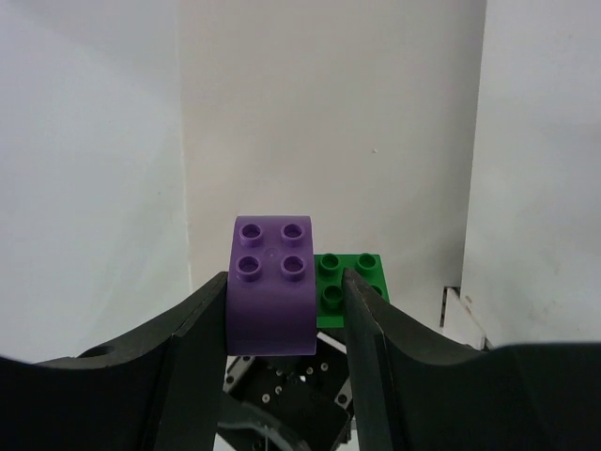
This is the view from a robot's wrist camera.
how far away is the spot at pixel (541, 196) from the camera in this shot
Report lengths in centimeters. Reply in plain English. Looks like 42.0 cm.
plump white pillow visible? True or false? False.
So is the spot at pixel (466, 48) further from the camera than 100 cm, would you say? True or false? False.
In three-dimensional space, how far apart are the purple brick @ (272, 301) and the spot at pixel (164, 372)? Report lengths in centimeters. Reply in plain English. roughly 6.1 cm
